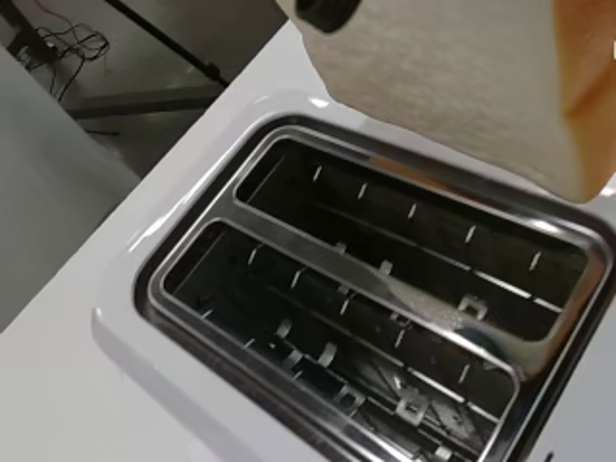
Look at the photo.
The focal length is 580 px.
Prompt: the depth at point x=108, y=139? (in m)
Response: About 1.94 metres.

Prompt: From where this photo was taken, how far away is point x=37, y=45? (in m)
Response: It's about 2.26 metres away.

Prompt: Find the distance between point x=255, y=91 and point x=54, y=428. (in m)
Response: Somewhere around 0.40 metres.

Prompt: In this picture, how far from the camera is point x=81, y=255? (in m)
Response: About 0.61 metres.

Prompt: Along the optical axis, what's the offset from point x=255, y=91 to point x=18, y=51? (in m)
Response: It's 1.60 metres deeper.

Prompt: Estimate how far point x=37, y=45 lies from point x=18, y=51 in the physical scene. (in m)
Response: Approximately 0.08 metres.

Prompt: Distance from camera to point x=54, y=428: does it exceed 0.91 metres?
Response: no

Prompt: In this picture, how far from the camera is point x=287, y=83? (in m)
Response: Looks like 0.65 metres.

